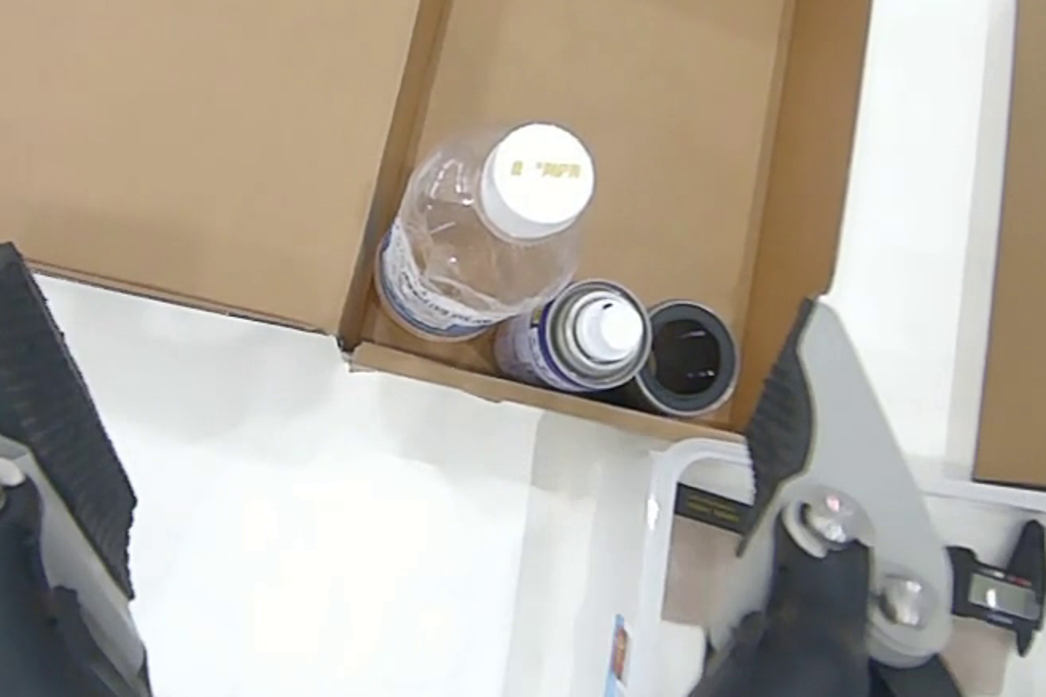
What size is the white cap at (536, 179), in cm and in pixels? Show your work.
True size: about 3.3 cm
Opposite edges: (536, 123), (536, 239)
Size in pixels = 239 - 123 = 116 px
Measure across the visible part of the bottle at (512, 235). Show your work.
True size: about 6.5 cm
Opposite edges: (399, 211), (578, 249)
Size in pixels = sqrt((578 - 399)^2 + (249 - 211)^2) = 183 px
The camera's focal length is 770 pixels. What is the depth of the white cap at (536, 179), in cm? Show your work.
Distance from the camera = focal length * true size / size in pixels = 770 * 3.3 / 116 = 21.9 cm
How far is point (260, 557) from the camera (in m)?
0.36
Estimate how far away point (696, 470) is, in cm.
39.7
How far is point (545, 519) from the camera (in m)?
0.39
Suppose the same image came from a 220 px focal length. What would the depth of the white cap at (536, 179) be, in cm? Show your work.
Distance from the camera = focal length * true size / size in pixels = 220 * 3.3 / 116 = 6.3 cm
